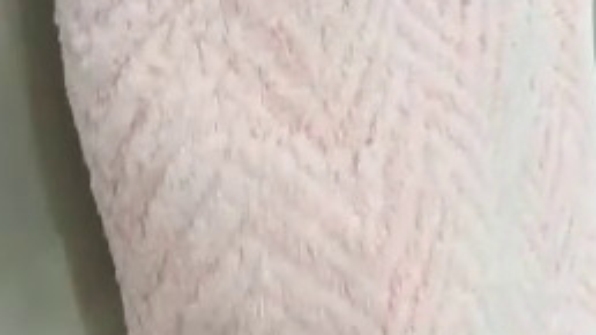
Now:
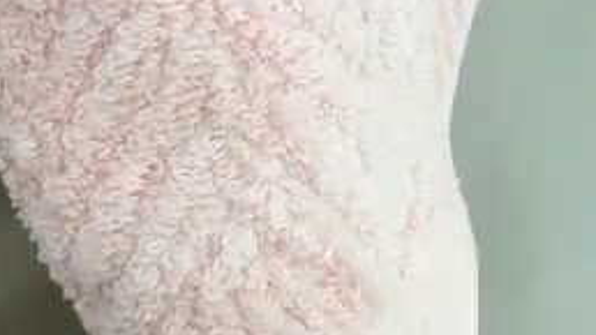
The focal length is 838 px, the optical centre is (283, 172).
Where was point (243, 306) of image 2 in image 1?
out of view
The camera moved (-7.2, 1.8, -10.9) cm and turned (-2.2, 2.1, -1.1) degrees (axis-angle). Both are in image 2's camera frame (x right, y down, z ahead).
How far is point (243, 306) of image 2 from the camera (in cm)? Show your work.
Same point in image 1: out of view, so can't triangulate
Depth ≈ 11.3 cm
